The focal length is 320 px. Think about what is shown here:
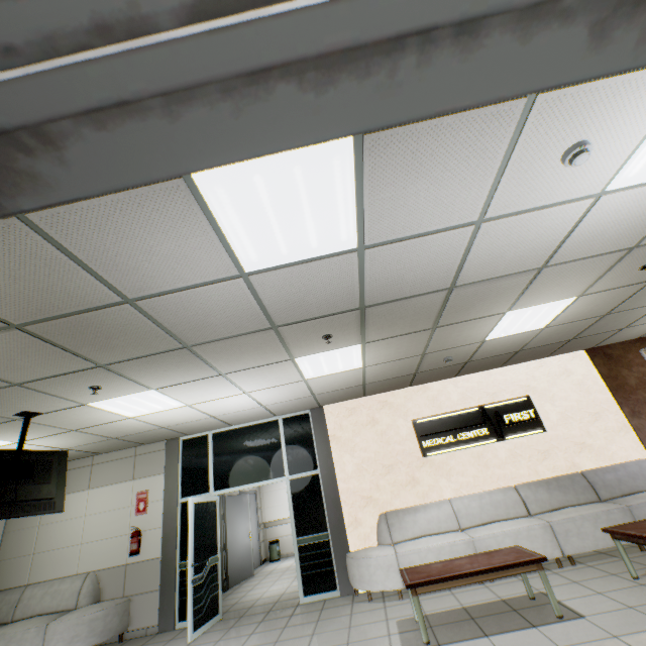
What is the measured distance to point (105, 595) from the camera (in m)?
6.07

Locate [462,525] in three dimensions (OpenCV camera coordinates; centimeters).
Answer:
(243, 351, 561)

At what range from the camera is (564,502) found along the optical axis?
559 cm

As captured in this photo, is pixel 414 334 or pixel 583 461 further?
pixel 583 461

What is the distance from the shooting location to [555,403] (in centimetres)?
659

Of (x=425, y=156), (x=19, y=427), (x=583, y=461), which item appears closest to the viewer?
(x=425, y=156)

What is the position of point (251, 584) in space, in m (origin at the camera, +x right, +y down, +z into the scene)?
(-1.74, 6.41, 7.90)

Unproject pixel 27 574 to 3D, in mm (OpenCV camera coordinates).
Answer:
(-5831, 4974, 6379)

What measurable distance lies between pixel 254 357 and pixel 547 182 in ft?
11.4

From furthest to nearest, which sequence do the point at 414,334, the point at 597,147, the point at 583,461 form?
1. the point at 583,461
2. the point at 414,334
3. the point at 597,147

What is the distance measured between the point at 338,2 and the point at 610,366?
8.84 meters

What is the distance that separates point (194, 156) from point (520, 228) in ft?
10.1

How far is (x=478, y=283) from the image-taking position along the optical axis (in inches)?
141

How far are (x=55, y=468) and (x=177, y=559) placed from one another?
306 centimetres

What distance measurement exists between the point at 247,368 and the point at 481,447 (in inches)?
195

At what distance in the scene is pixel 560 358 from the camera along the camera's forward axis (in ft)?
22.9

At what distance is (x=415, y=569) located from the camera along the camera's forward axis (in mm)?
4125

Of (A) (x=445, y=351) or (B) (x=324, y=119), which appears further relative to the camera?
(A) (x=445, y=351)

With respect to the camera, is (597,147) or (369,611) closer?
(597,147)

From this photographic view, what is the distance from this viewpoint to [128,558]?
248 inches

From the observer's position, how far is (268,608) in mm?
5793

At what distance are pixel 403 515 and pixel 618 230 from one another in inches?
211

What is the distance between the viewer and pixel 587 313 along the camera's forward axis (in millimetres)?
5051
